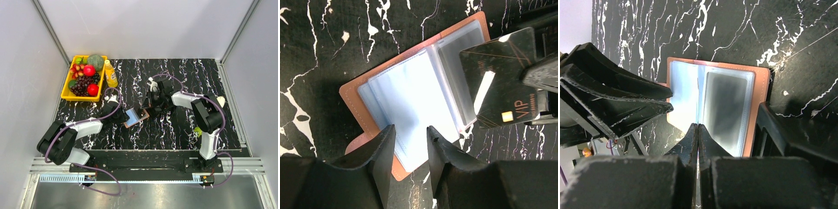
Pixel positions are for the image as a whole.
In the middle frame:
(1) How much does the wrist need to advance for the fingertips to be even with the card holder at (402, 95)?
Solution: Roughly 2.2 cm.
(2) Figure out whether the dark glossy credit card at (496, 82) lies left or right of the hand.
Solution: Confirmed: right.
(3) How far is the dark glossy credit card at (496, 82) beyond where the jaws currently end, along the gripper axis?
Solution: Around 3.3 cm to go.
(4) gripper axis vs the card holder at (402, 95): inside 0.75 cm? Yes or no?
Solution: no
